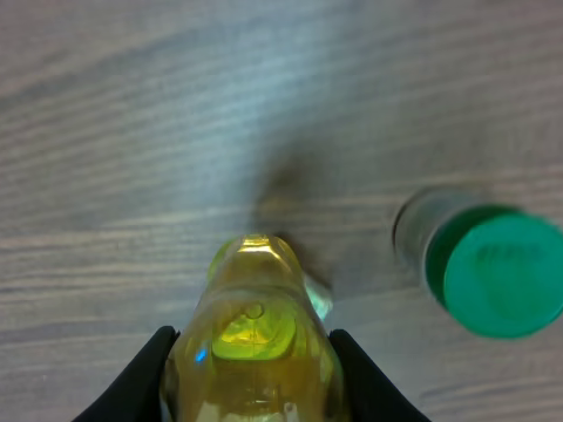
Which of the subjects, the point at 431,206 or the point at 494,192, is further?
the point at 494,192

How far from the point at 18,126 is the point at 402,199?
269mm

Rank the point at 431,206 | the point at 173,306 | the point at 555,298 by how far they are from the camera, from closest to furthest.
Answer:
the point at 555,298 → the point at 431,206 → the point at 173,306

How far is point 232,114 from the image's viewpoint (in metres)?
0.25

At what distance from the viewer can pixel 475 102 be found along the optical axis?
0.25 meters

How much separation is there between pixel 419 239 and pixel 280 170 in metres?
0.10

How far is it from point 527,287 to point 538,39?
6.31 inches

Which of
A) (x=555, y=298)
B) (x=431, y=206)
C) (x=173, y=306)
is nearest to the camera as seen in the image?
(x=555, y=298)

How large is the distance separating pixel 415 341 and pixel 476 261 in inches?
4.87

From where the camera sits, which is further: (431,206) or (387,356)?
(387,356)

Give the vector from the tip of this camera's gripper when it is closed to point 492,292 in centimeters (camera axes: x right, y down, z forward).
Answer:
(10.8, 0.6, 9.6)

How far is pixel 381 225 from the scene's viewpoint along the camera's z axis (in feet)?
0.88

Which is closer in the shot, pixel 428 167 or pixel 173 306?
pixel 428 167

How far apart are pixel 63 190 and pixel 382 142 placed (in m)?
0.22

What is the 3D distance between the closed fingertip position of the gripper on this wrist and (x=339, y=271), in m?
0.19

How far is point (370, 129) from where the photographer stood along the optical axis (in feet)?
0.83

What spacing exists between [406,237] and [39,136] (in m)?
0.25

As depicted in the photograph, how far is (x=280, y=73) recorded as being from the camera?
246mm

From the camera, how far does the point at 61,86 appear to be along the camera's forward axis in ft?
0.81

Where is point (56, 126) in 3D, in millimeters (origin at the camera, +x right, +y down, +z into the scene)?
(-153, -58, 251)

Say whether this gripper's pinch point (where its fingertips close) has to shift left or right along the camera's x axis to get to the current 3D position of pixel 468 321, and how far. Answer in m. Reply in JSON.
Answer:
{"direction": "right", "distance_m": 0.097}

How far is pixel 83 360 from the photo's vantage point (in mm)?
289

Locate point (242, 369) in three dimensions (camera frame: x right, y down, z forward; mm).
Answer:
(-7, 28, 66)

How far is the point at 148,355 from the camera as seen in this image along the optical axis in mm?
76

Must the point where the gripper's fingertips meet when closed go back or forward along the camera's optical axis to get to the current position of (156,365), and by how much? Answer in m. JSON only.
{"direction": "back", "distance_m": 0.022}

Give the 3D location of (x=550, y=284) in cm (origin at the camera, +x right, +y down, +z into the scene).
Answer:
(13.1, 3.6, 19.0)

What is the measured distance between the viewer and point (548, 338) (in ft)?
0.94
